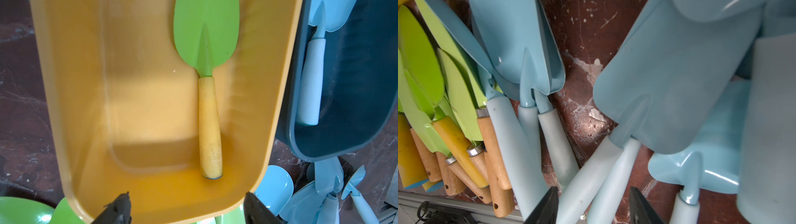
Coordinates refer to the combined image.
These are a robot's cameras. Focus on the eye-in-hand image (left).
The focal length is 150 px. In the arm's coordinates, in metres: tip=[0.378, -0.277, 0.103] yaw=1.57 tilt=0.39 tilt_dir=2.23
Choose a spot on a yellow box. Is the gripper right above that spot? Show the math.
Yellow box: pixel (154, 150)
Spot straight below the gripper: (164, 146)
Error right in the image ≈ -0.011 m
Error up in the image ≈ -0.004 m
Image right, in the arm's axes = (cos(yaw), sin(yaw)) = (cos(1.57), sin(1.57)) = (0.001, 1.000)
Image up, in the arm's axes = (-sin(yaw), cos(yaw)) = (-1.000, 0.001)
Move = error right * image right + error up * image up = -0.011 * (0.001, 1.000) + (-0.004) * (-1.000, 0.001) = (0.004, -0.011) m
Goal = tip + move = (0.378, -0.277) + (0.004, -0.011) = (0.382, -0.288) m
Length of the move = sqrt(0.004^2 + (-0.011)^2) = 0.012 m
Lined up (within 0.02 m)? 0.012 < 0.02, so yes
